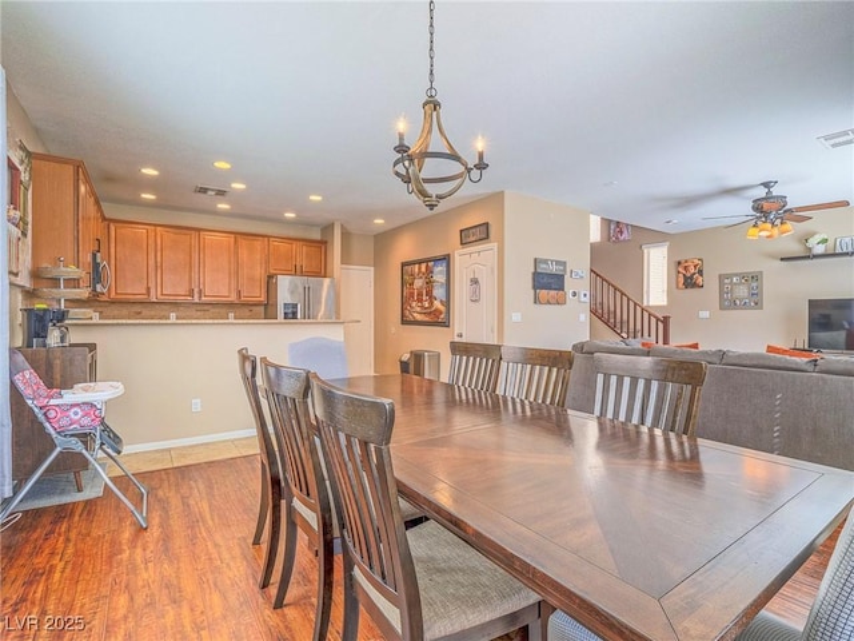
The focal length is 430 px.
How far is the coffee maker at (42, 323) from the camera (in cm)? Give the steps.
Edge pixels: (21, 312), (68, 312)
Real size ≈ 31.0 cm
Size in the image = 68 − 21 = 47 px
Distance from the camera = focal length × real size / size in the image = 430 × 31.0 / 47 = 283.6 cm
